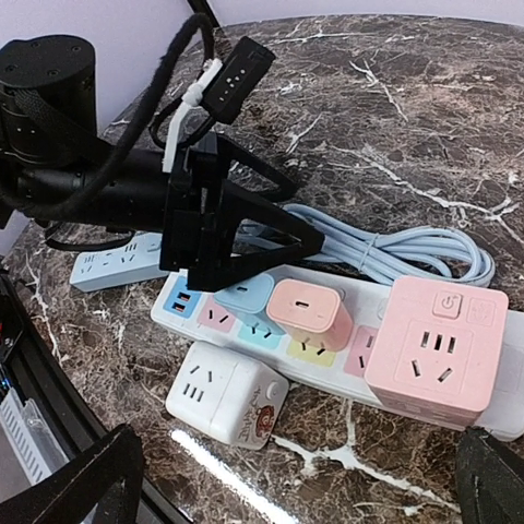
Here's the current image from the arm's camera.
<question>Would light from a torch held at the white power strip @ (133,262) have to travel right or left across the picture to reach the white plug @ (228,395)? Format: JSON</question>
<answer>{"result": "right"}</answer>
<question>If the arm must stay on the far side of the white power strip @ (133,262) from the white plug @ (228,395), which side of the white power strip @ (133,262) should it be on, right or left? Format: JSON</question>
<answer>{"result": "left"}</answer>
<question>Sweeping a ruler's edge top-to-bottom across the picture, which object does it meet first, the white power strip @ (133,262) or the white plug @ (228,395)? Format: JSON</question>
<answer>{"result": "the white power strip"}</answer>
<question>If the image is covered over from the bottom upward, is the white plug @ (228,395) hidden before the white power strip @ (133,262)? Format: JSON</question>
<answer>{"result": "yes"}</answer>
